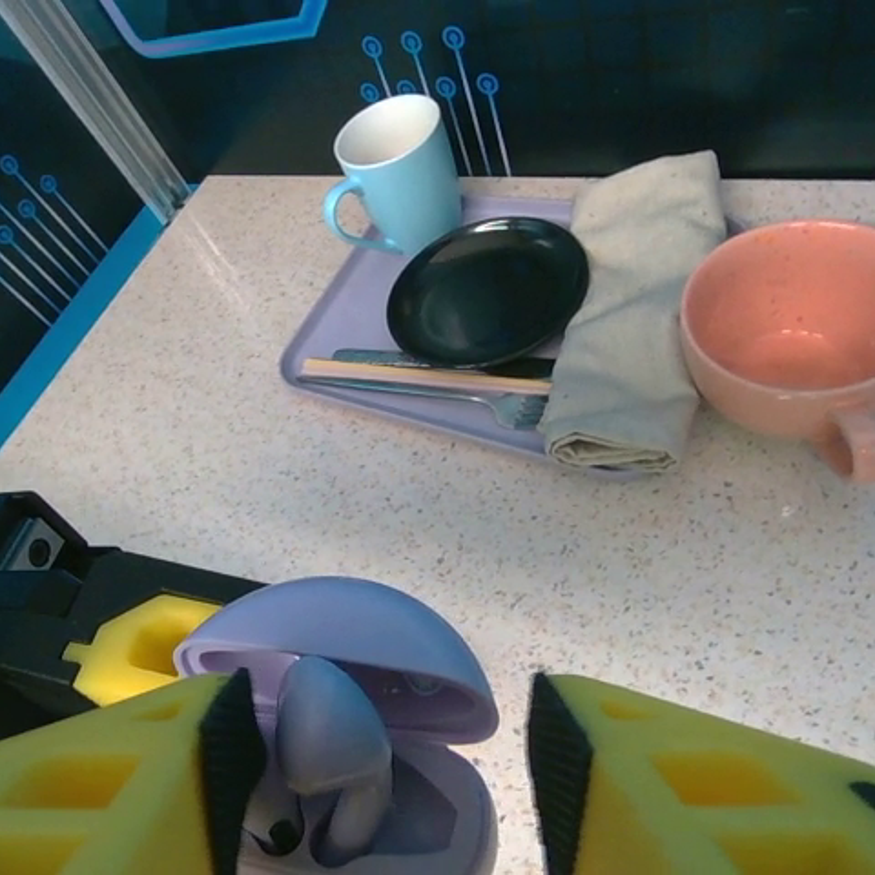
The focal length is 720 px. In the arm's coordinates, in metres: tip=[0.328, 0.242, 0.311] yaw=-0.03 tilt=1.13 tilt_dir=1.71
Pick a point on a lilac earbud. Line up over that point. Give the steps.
Lilac earbud: at (332, 742)
Where the gripper would land: (433, 745)
Offset right in the image ≈ -0.008 m
Offset up in the image ≈ -0.003 m
Image right, in the arm's axes = (cos(yaw), sin(yaw)) = (cos(-0.03), sin(-0.03)) = (1.000, -0.030)
Image up, in the arm's axes = (-sin(yaw), cos(yaw)) = (0.030, 1.000)
Move = offset right × image right + offset up × image up = -0.008 × (1.000, -0.030) + (-0.003) × (0.030, 1.000) = (-0.008, -0.003) m
Goal = tip + move = (0.328, 0.242) + (-0.008, -0.003) = (0.320, 0.239) m
Distance to move = √((-0.008)² + (-0.003)²) = 0.009 m
Lined up already (within 0.02 m)? 0.009 < 0.02, so yes
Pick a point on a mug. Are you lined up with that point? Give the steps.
Mug: at (810, 319)
Where the gripper would land: (433, 745)
Offset right in the image ≈ 0.168 m
Offset up in the image ≈ 0.278 m
Image right, in the arm's axes = (cos(yaw), sin(yaw)) = (cos(-0.03), sin(-0.03)) = (1.000, -0.030)
Image up, in the arm's axes = (-sin(yaw), cos(yaw)) = (0.030, 1.000)
Move = offset right × image right + offset up × image up = 0.168 × (1.000, -0.030) + 0.278 × (0.030, 1.000) = (0.176, 0.273) m
Goal = tip + move = (0.328, 0.242) + (0.176, 0.273) = (0.504, 0.515) m
Distance to move = √(0.176² + 0.273²) = 0.325 m
Lined up (within 0.02 m)? 0.325 ≥ 0.02, so no
